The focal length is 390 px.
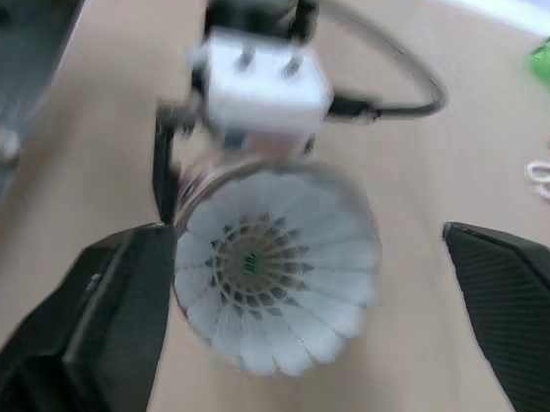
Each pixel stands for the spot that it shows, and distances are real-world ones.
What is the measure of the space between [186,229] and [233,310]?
3.6 cm

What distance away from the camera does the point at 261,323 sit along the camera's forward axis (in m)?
0.14

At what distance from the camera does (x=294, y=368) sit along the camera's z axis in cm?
13.3

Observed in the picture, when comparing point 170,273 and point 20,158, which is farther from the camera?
point 20,158

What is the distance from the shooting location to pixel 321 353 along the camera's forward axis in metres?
0.13

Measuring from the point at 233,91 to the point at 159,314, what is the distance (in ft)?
0.30

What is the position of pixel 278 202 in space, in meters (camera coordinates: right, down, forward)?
(0.001, -0.001, 0.132)

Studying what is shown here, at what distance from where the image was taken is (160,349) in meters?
0.08

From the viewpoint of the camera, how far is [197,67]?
6.83 inches

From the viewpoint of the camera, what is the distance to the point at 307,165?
0.12 metres

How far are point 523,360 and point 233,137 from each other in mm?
119

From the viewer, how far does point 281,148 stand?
0.16 meters

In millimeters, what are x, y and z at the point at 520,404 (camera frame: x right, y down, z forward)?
(46, 37, 72)

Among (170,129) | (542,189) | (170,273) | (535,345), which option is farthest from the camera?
(542,189)

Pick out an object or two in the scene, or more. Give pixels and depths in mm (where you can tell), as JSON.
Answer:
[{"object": "beige tabletop", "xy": [421, 137]}, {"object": "white feathered shuttlecock", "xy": [272, 264], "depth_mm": 144}]

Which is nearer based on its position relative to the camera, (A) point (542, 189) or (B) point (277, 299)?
(B) point (277, 299)

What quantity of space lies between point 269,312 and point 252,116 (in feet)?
0.24

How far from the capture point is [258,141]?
156 millimetres
